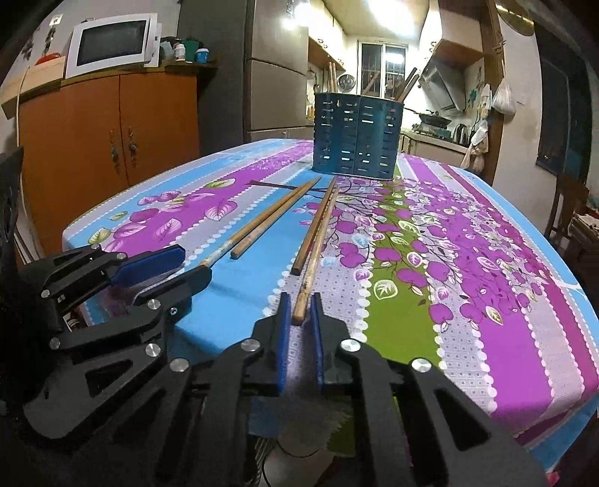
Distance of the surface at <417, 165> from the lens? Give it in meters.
0.542

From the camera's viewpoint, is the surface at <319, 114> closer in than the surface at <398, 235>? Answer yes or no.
no

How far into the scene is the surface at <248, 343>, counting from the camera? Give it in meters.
0.079

